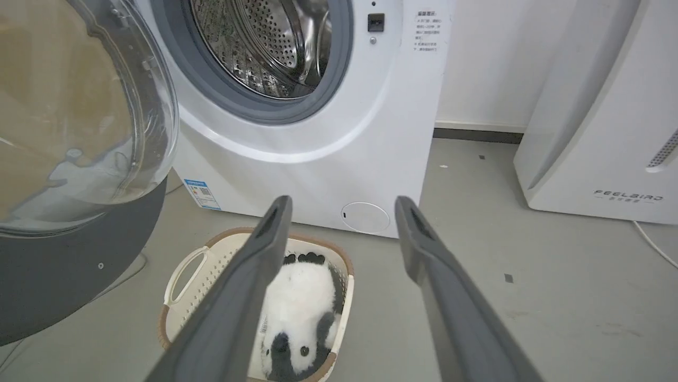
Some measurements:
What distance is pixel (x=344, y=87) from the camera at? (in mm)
423 mm
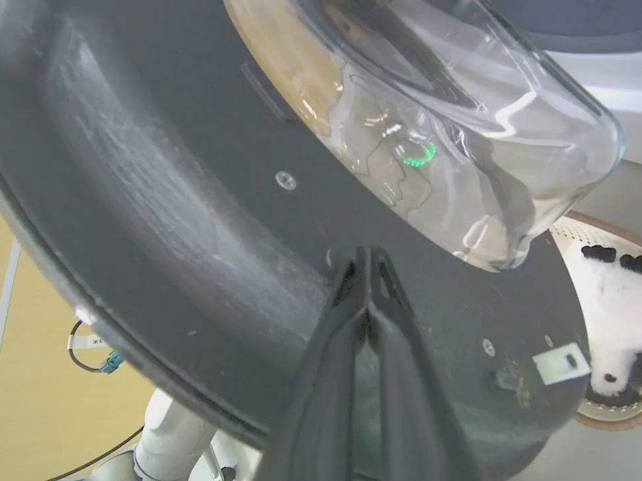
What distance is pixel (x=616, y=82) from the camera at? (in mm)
307 mm
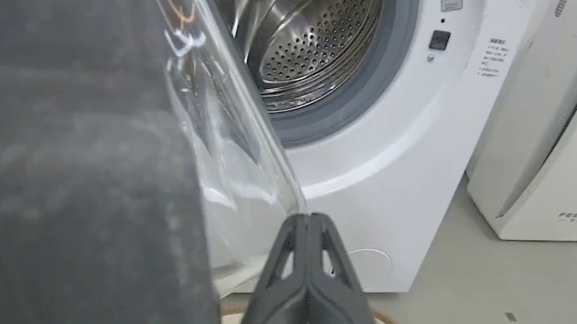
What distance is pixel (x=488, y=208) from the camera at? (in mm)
972 mm
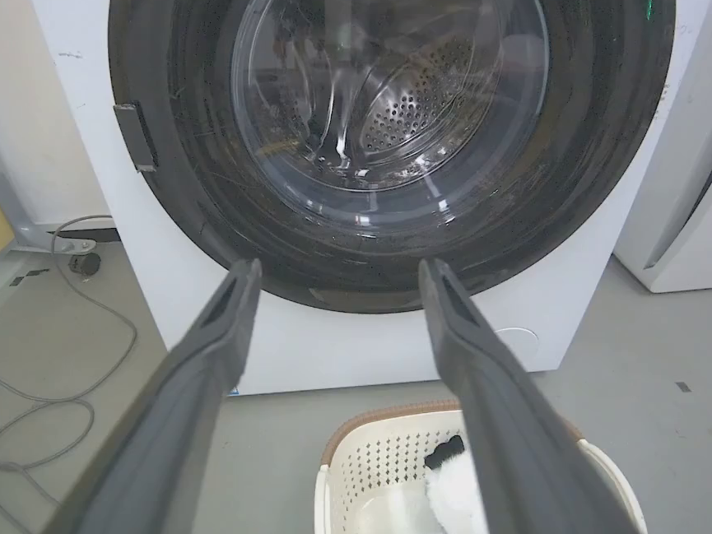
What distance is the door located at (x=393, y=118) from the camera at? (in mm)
437 mm
